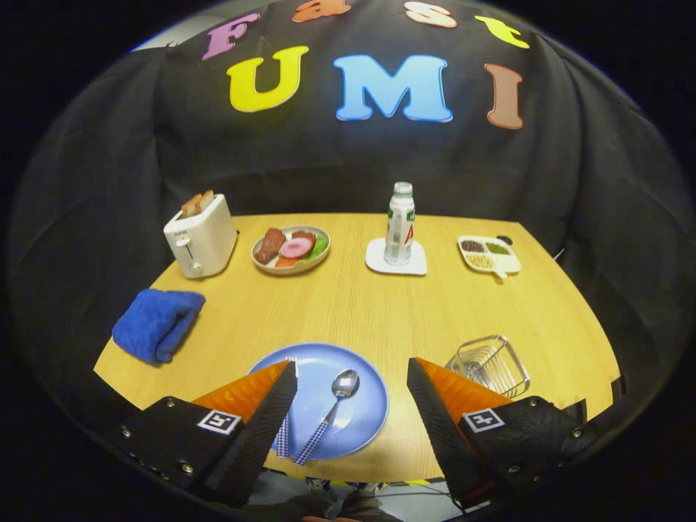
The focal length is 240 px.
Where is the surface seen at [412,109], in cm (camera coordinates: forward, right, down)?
(57.3, 19.4, -54.1)

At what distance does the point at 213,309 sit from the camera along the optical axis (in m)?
0.437

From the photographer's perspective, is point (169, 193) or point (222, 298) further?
point (169, 193)

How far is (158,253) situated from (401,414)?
1101 millimetres

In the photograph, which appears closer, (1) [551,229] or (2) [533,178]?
(2) [533,178]

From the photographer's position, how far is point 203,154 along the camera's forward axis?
27.25 inches

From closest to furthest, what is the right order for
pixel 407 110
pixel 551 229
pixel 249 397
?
1. pixel 249 397
2. pixel 407 110
3. pixel 551 229

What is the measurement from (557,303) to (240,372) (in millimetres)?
666

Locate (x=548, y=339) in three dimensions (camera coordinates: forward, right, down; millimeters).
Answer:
(306, 381, 167)

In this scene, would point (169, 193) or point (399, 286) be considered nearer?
point (399, 286)

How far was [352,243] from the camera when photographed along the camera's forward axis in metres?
0.646

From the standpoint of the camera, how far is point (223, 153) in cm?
69.5

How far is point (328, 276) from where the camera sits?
525 millimetres

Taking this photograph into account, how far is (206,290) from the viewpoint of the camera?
49.1cm

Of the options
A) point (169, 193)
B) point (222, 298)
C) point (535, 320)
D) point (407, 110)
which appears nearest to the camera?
point (535, 320)

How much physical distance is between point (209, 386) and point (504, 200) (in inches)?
40.04

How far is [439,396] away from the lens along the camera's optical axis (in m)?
0.088

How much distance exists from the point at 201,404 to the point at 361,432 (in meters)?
0.242

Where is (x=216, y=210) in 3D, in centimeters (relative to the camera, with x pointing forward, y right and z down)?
(52.0, -33.0, -14.7)

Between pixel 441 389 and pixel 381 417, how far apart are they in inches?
8.03

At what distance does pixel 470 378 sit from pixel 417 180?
670 mm

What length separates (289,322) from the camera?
41.0 cm

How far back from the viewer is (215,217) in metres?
0.512
